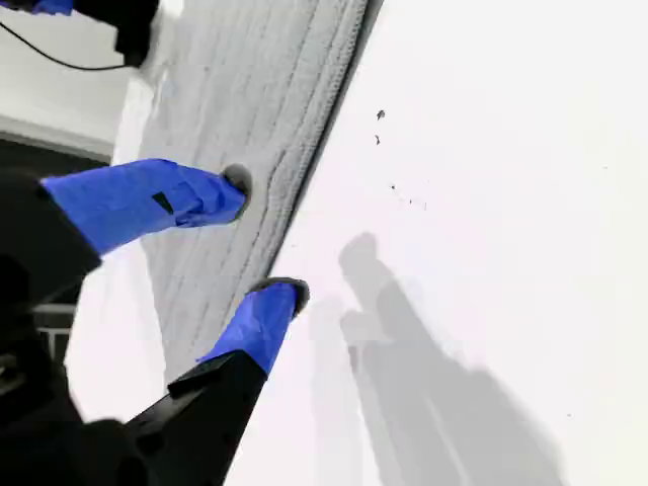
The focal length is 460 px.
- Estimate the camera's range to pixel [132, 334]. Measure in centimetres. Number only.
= 39.2
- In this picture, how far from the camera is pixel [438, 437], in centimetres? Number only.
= 11.2
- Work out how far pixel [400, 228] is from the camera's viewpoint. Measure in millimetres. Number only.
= 134
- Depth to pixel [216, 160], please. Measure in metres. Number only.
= 0.277
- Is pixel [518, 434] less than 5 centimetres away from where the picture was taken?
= nope
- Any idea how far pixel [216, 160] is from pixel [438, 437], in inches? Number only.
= 8.4
